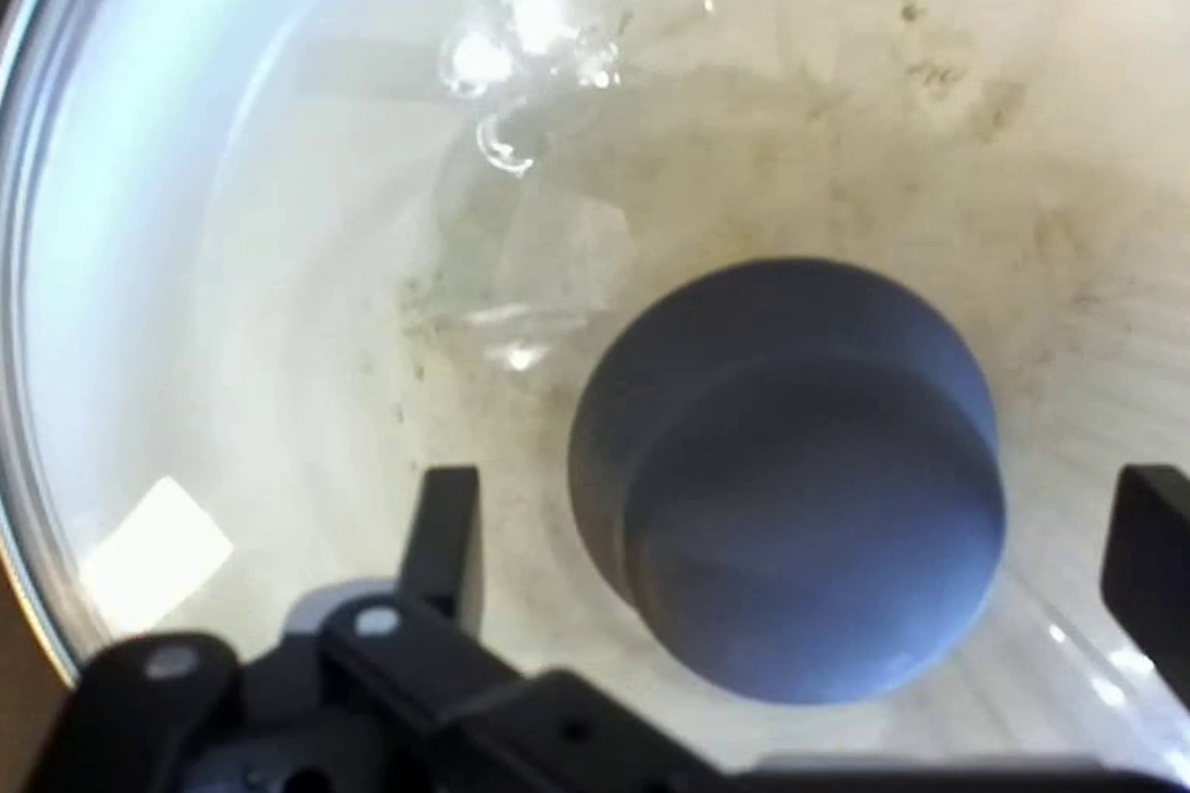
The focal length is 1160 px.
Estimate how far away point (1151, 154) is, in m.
0.251
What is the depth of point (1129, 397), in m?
0.268
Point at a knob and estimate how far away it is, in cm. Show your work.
Pixel: (807, 492)
Opposite edges: (650, 306), (949, 648)
Apparent span = √((949 - 650)² + (648 - 306)²) = 454 px
True span ≈ 6.3 cm
Distance from the camera = focal length × true span / apparent span = 1160 × 6.3 / 454 = 16.1 cm
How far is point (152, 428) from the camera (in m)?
0.239
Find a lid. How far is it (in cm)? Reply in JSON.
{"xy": [766, 146], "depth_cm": 25.8}
